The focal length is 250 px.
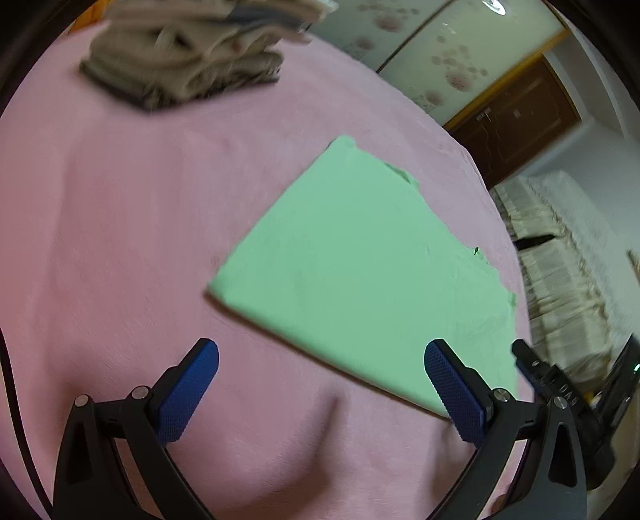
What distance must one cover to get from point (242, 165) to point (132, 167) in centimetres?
9.6

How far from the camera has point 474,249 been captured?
387 mm

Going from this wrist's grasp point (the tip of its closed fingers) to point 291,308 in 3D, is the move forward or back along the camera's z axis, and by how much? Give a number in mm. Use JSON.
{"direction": "forward", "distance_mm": 27}

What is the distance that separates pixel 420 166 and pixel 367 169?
22.5cm

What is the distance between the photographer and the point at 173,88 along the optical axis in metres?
0.166

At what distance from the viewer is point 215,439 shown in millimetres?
98

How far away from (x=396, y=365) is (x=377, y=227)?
136 millimetres

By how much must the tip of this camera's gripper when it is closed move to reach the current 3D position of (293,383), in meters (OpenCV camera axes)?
(-0.015, 0.031, 0.005)

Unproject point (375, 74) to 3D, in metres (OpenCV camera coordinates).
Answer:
(0.295, -1.038, 0.961)

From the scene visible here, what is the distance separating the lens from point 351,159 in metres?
0.279

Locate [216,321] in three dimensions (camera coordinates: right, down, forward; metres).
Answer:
(-0.058, 0.028, 0.129)

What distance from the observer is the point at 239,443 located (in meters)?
0.103

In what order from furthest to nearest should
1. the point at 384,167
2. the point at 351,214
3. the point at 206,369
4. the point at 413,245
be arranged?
1. the point at 384,167
2. the point at 413,245
3. the point at 351,214
4. the point at 206,369

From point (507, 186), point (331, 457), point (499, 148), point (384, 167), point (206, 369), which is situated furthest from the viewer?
point (499, 148)

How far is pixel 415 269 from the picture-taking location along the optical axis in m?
0.254

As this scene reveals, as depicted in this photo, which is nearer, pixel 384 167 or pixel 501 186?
pixel 384 167

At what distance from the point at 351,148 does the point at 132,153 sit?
260mm

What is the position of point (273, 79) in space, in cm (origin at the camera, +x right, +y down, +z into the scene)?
(-7.3, -30.8, 30.1)

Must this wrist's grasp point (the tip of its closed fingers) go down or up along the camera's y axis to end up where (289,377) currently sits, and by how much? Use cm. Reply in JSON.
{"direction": "down", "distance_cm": 2.8}

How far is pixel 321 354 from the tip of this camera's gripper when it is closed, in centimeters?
3.0

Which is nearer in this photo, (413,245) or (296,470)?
(296,470)

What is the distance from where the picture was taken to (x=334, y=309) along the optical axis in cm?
17.5

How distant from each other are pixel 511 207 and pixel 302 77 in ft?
5.147

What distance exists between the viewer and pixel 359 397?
0.153 meters

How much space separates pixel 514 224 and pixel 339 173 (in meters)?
1.482

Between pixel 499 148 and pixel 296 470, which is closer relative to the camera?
pixel 296 470

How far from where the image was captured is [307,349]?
150 millimetres
